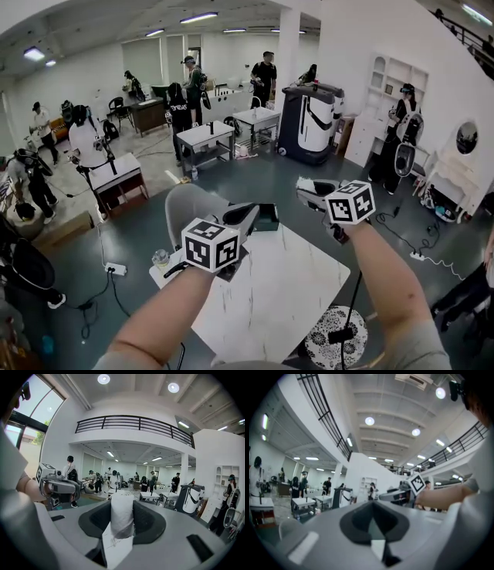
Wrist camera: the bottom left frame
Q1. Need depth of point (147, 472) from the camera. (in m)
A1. Roughly 5.60 m from the viewpoint.

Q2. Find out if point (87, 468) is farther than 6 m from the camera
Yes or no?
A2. no

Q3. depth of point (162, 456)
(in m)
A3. Its depth is about 3.52 m.

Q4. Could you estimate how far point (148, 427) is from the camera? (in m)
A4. 1.89 m from the camera.

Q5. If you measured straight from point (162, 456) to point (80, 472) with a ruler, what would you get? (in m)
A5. Looks like 5.56 m.

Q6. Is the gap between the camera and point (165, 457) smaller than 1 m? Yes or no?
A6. no

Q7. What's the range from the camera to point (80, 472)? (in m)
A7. The depth is 3.12 m.

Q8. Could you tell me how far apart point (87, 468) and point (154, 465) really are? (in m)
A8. About 6.05 m apart.

